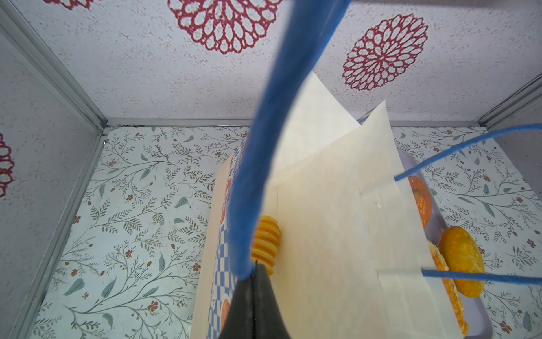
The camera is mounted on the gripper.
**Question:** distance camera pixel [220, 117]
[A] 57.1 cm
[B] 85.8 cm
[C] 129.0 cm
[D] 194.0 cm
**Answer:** [A]

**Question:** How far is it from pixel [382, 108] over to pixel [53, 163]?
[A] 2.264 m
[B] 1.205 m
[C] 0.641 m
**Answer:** [C]

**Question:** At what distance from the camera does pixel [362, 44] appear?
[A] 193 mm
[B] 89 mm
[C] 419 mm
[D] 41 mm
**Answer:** [C]

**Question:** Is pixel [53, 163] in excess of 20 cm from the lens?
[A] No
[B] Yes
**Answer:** [B]

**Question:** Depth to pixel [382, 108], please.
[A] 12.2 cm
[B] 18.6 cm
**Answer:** [B]

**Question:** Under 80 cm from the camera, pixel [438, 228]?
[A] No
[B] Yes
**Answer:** [B]

